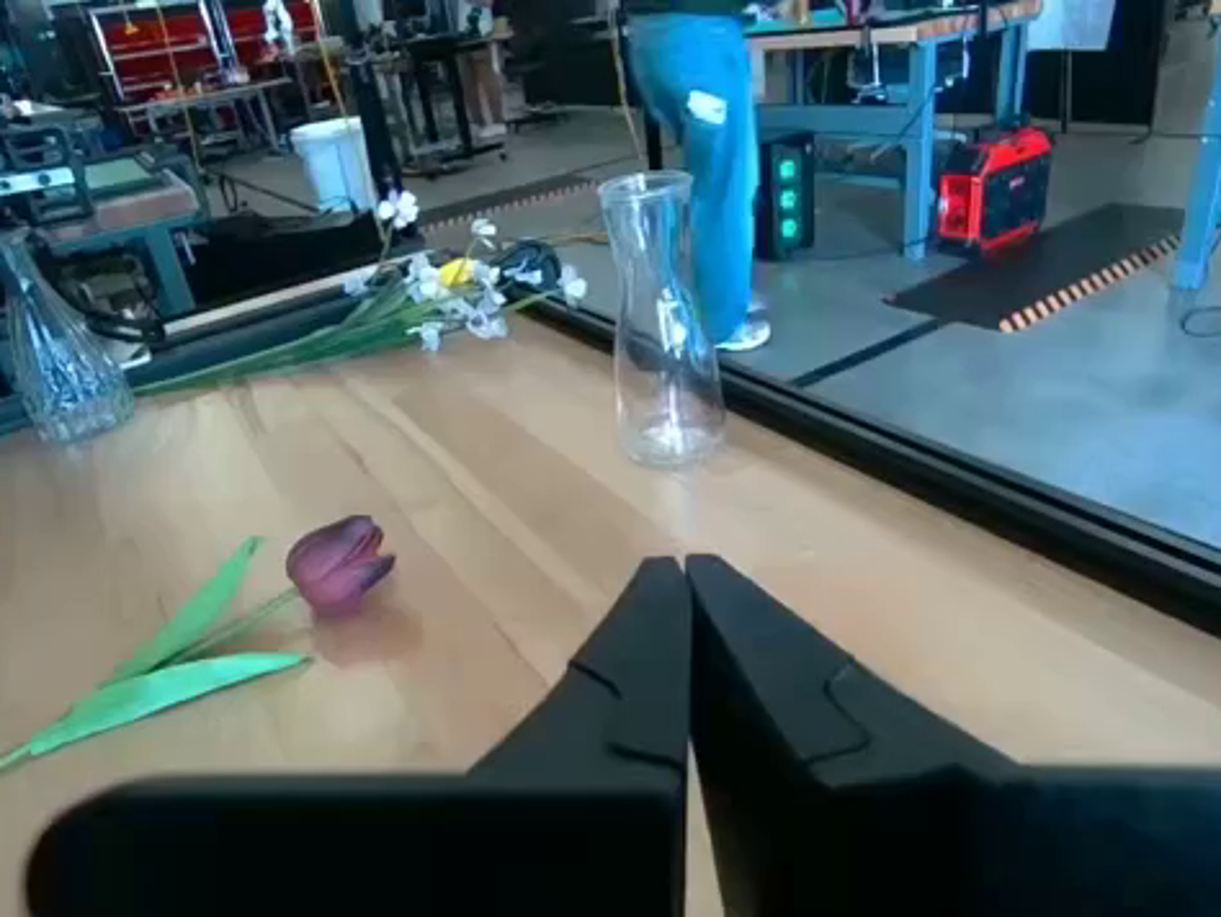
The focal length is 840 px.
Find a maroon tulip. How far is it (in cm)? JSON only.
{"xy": [333, 565], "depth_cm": 36.4}
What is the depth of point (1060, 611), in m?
0.307
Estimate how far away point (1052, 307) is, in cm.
273.7
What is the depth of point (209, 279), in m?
2.560
